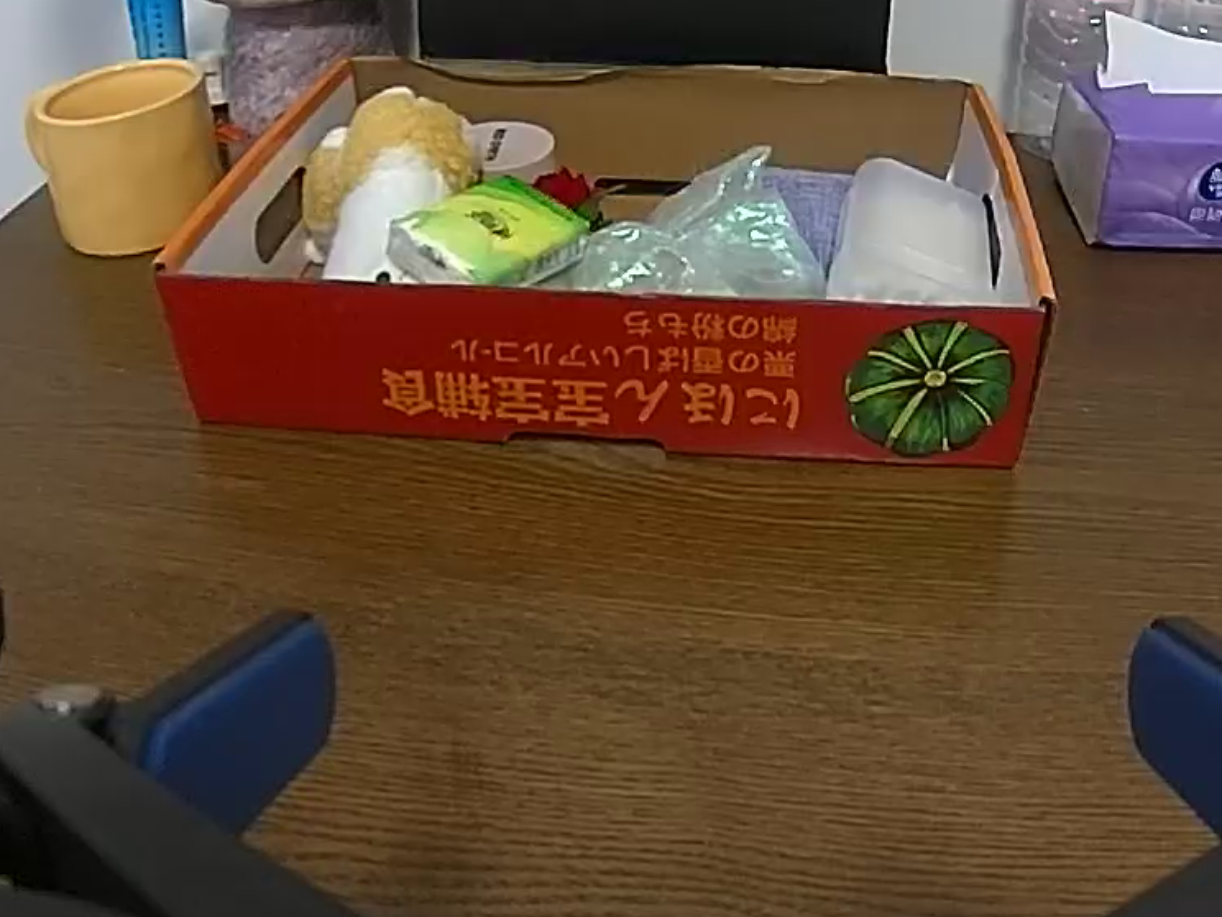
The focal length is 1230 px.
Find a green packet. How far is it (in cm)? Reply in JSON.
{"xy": [501, 229], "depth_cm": 46.8}
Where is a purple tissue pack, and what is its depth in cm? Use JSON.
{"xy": [1158, 170], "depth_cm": 58.1}
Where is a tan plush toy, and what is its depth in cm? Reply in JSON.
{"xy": [401, 155], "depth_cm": 48.7}
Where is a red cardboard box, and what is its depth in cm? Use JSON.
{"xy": [273, 347], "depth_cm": 43.3}
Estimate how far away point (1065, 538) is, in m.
0.419
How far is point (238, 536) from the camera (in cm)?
40.4
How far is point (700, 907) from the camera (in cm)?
29.0
